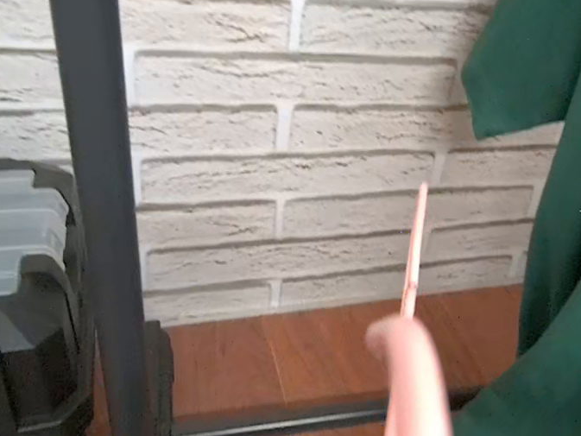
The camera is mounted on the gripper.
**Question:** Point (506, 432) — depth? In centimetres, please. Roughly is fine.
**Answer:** 39 centimetres.

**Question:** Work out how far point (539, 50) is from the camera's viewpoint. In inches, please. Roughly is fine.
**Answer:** 16 inches.

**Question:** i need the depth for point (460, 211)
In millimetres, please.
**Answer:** 642 millimetres.

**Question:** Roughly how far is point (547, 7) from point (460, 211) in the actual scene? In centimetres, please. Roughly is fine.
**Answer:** 27 centimetres.

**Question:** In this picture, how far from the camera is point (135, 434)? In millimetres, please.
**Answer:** 320 millimetres.

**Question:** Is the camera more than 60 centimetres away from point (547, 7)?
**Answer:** No.

